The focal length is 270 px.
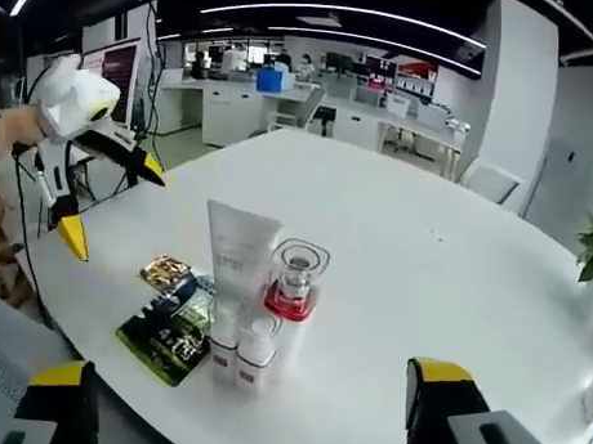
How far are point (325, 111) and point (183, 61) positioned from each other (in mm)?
3661

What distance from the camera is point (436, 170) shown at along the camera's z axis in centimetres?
356.6

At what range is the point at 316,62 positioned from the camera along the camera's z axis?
4718mm

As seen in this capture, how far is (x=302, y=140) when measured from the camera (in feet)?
3.531

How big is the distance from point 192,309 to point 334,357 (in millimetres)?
187

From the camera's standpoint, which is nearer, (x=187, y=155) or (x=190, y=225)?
(x=190, y=225)

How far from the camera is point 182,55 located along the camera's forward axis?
4.219m

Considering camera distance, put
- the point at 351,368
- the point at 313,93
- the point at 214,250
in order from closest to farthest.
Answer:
the point at 214,250 → the point at 351,368 → the point at 313,93

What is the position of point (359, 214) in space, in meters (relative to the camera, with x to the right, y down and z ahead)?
(0.142, -0.019, 0.607)

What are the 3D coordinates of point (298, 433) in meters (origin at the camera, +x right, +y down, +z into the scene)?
(0.011, 0.207, 0.209)

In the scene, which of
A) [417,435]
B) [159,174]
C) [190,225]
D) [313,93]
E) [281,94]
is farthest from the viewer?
[281,94]

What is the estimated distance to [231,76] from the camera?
138.79 inches

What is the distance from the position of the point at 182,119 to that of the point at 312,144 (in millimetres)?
3064

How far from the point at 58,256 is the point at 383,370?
0.539 metres

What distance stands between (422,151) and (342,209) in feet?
13.398

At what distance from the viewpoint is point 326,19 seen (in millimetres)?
4062

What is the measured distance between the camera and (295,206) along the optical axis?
59.1 centimetres

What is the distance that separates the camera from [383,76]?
13.745 feet

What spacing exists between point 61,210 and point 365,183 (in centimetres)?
73.8

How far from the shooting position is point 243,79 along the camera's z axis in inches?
136.26

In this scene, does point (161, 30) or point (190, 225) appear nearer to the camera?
point (190, 225)

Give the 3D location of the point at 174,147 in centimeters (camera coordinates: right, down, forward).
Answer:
(-140.4, -91.3, 289.6)

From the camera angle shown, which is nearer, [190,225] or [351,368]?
[351,368]
